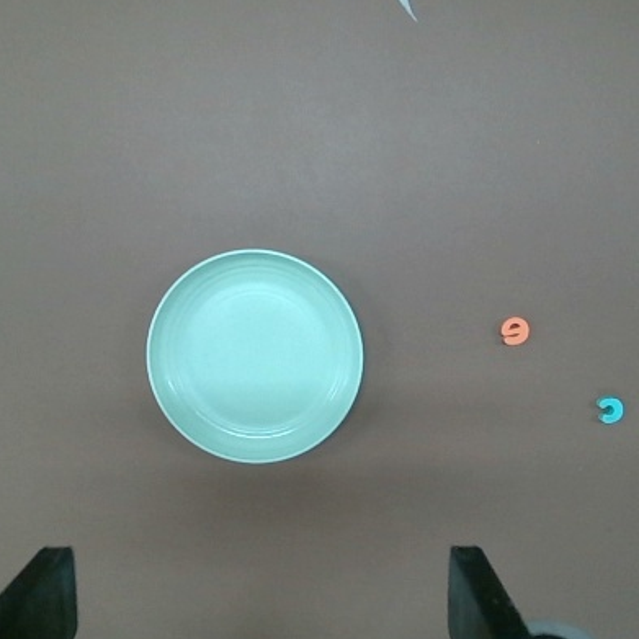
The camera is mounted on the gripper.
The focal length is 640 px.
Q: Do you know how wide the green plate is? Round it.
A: Approximately 20 centimetres.
